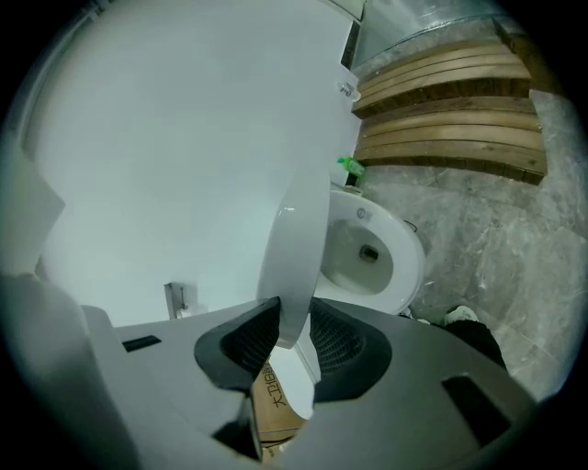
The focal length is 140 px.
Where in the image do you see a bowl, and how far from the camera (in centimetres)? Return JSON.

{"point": [367, 253], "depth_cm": 61.0}

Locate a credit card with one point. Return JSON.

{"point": null}

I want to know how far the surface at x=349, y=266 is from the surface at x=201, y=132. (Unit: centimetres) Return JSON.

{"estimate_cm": 96.8}

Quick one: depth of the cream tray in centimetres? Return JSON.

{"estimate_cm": null}

